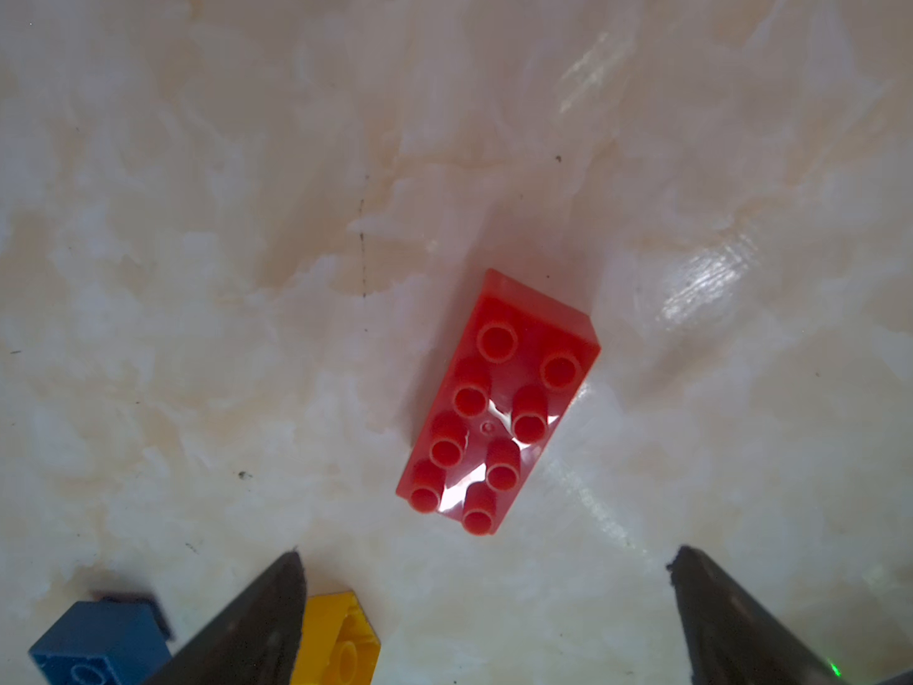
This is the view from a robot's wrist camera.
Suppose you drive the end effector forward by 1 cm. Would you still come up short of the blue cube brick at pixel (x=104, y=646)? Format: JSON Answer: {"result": true}
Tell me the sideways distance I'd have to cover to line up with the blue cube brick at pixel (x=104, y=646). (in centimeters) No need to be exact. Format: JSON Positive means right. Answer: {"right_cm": -14}
